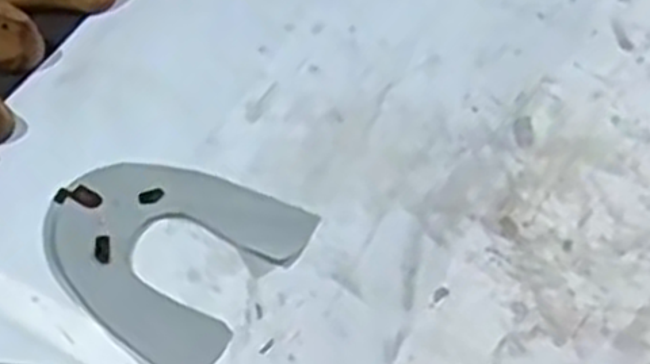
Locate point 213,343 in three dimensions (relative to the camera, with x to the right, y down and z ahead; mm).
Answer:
(-74, 106, 686)

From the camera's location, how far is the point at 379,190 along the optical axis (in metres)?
0.762

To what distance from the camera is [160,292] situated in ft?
2.325

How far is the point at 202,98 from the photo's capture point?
0.823m

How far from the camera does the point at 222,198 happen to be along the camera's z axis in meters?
0.758

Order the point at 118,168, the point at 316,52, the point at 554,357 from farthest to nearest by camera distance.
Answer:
the point at 316,52 → the point at 118,168 → the point at 554,357

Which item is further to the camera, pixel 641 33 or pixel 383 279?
pixel 641 33

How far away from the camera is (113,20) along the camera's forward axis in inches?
34.17

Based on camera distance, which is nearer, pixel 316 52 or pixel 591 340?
pixel 591 340

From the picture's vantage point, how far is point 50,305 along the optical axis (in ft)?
2.290

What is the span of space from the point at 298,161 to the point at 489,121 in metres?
0.149

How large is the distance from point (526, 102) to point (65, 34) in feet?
1.229

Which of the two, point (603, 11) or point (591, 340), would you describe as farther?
point (603, 11)

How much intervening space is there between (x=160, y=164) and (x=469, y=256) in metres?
0.234

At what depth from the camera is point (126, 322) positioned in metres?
0.694

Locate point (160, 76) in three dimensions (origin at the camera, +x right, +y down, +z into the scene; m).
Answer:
(-0.131, -0.085, 0.834)

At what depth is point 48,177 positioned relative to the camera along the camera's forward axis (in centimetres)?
76.6

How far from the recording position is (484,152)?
0.787 metres

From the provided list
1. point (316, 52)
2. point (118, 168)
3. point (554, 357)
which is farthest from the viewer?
point (316, 52)

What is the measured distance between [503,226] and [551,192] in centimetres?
4.8

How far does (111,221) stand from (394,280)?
0.671 ft

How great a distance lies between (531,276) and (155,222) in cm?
26.3

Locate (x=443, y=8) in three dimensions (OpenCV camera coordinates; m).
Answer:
(0.096, -0.141, 0.877)
